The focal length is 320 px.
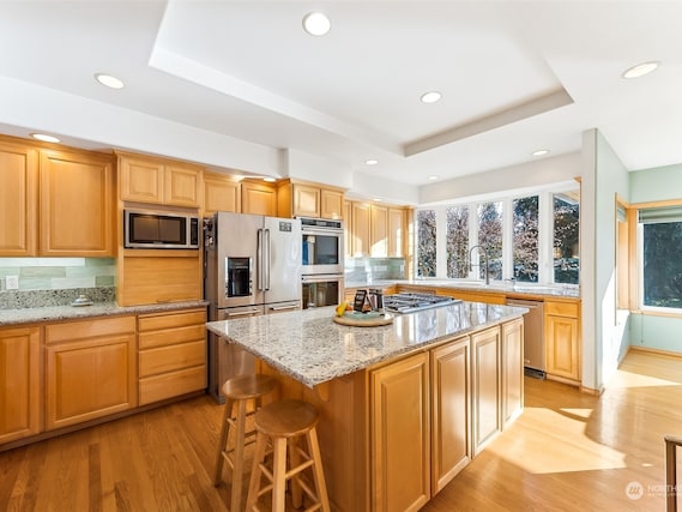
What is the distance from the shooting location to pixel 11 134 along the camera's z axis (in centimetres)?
227

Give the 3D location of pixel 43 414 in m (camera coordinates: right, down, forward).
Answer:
(-2.13, 1.13, 2.20)

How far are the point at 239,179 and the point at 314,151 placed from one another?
880 mm

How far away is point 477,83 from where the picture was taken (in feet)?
7.79

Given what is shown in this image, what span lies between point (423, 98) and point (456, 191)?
2432mm

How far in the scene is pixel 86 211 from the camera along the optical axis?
103 inches

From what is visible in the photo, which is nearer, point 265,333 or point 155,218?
point 265,333

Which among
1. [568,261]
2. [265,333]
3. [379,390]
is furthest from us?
[568,261]

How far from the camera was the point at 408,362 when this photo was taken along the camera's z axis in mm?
1500

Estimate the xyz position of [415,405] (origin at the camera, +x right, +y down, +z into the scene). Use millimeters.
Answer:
(353, 718, 1534)

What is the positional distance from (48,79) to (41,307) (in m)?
1.77

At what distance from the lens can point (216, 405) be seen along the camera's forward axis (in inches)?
110

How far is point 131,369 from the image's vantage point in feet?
8.44

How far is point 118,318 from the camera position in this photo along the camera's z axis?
252 cm

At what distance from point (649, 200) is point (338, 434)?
5048 mm

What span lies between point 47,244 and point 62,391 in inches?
45.0

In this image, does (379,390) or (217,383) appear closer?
(379,390)

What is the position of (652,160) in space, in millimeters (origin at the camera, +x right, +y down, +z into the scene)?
(3654, -1127, 3863)

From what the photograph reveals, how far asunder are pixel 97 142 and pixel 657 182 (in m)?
6.15

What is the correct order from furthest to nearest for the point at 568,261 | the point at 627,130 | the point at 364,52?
the point at 568,261 → the point at 627,130 → the point at 364,52

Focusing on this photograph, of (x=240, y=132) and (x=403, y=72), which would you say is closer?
(x=403, y=72)

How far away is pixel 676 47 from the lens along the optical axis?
5.97 feet

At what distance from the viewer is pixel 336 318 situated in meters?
1.97
